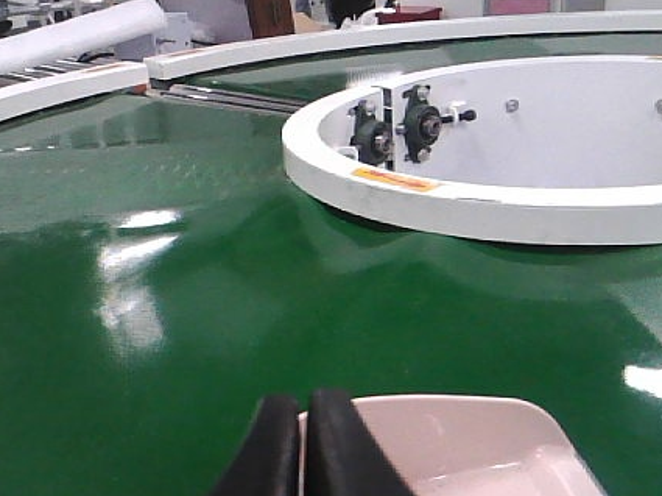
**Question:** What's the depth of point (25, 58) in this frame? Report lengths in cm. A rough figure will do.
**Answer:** Around 168 cm.

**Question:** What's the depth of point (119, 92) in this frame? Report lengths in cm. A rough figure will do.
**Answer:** Around 132 cm.

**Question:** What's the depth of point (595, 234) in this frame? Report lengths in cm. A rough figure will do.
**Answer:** Around 57 cm.

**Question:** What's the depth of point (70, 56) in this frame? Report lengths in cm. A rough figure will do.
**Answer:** Around 172 cm.

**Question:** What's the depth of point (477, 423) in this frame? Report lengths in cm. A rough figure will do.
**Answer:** Around 35 cm.

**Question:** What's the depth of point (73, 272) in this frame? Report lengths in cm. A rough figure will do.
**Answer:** Around 61 cm.

